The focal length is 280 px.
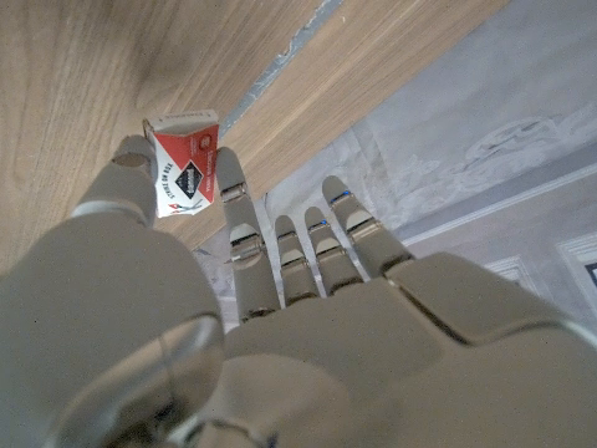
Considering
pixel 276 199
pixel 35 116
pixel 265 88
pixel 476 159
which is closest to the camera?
pixel 35 116

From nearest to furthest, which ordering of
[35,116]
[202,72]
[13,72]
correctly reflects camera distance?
[13,72]
[35,116]
[202,72]

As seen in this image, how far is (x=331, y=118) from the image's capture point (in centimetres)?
43.1

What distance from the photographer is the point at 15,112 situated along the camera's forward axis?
0.520 ft

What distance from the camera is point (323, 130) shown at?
452 mm

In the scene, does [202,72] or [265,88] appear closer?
[202,72]

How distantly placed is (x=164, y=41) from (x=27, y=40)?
0.074 m

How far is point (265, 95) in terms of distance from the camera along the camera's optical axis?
288mm

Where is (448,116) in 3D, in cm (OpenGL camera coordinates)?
(20.6, 13.8, -42.5)

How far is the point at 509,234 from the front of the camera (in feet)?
1.299

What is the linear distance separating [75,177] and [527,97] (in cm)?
51.8

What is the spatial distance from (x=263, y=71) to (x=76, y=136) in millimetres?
165

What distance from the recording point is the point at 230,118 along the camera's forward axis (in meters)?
0.292

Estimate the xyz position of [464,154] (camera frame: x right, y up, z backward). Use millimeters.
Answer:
(223, 86, -416)

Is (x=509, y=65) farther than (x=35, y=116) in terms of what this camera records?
Yes

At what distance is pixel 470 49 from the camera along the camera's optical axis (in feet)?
1.346

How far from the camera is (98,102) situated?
18.6 centimetres

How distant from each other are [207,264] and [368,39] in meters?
0.604

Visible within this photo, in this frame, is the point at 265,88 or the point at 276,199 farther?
the point at 276,199

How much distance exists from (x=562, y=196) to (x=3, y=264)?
2.253ft

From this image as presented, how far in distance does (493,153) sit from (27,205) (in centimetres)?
54.3

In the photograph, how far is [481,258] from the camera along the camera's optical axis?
1.352 ft

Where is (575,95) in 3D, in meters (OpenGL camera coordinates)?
(0.309, 0.134, -0.363)
